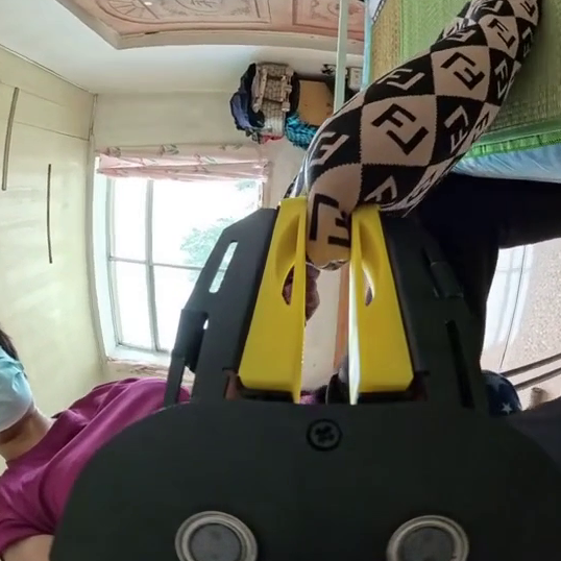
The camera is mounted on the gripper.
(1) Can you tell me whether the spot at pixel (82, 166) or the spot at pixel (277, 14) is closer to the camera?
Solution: The spot at pixel (277, 14)
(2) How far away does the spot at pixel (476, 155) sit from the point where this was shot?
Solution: 0.35 metres
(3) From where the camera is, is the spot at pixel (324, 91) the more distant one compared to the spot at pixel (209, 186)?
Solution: No
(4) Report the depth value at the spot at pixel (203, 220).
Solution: 3.68 metres
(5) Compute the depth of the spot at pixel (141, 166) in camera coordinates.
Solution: 3.26 metres
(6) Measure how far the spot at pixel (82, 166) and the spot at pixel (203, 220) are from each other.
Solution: 1.78 metres
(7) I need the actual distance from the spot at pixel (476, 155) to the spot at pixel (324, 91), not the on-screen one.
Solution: 2.52 metres
